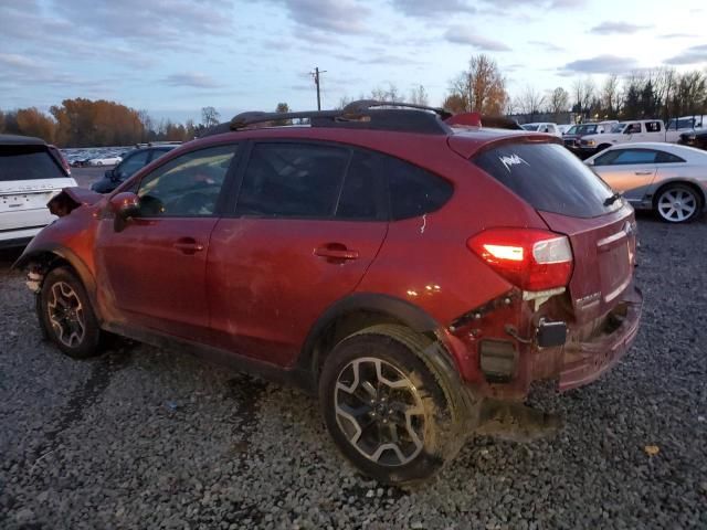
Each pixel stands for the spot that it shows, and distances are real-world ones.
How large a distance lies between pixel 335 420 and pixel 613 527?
1.33 m

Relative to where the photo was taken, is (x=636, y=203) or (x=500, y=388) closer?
(x=500, y=388)

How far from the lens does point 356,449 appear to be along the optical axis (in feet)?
9.41

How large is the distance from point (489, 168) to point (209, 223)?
5.45 ft

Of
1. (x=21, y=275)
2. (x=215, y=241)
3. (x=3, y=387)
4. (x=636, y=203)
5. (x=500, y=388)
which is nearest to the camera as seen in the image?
(x=500, y=388)

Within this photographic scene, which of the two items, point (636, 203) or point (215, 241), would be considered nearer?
point (215, 241)

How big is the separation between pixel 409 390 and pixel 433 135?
1246mm

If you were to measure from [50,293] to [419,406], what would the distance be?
3.32m

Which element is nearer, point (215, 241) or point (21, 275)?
point (215, 241)

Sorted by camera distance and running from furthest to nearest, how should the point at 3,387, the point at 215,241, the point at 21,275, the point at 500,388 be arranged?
the point at 21,275, the point at 3,387, the point at 215,241, the point at 500,388

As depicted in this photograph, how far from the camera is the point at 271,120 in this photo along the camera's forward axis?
11.8 ft

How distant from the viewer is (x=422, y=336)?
264 centimetres

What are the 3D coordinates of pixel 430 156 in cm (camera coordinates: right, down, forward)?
(37, -52, 276)

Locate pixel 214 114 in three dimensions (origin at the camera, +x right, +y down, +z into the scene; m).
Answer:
(-16.00, -17.41, 66.94)

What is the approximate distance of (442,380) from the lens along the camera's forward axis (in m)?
2.56

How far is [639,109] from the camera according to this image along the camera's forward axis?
190 ft

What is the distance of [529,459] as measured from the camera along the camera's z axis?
9.81 ft

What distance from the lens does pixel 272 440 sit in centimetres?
326

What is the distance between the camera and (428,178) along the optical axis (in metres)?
2.73

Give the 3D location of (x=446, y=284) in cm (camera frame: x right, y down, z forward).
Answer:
(40, 8, 251)

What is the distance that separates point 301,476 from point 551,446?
1341mm

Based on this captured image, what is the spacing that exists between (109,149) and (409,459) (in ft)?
237

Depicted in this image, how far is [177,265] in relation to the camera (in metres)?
3.52
